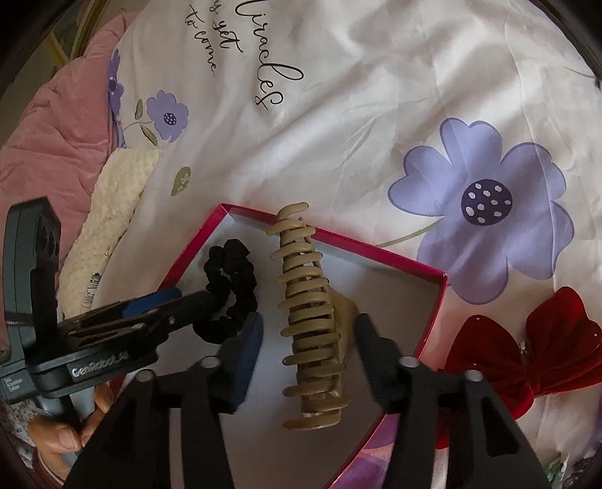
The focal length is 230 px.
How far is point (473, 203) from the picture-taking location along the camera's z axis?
0.14m

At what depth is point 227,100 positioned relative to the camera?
27.6 cm

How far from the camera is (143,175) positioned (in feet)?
1.30

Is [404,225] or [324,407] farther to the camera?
[404,225]

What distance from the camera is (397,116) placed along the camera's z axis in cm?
17.8

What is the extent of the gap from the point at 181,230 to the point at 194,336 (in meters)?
0.15

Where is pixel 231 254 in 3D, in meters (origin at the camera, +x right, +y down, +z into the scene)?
(-0.060, -0.003, 0.182)

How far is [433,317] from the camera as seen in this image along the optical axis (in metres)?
0.10

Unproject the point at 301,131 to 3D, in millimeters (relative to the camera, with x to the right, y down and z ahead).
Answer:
(-4, -132, 216)

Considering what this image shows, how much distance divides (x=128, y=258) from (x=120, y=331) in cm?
30.9

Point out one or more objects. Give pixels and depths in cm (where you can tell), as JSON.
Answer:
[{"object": "pink quilt", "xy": [56, 124]}, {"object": "box", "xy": [376, 256], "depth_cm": 14.3}, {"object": "red bow clip", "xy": [555, 342]}, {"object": "cream knit blanket", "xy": [109, 210], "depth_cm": 38.2}, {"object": "scrunchie", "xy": [229, 285]}]

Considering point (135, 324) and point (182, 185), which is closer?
point (135, 324)

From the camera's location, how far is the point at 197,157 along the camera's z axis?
1.049 feet

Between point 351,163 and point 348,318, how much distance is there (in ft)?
0.43

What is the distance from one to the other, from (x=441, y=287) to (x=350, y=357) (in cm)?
6.9

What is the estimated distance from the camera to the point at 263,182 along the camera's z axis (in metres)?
0.23

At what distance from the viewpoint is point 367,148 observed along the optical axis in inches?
7.34
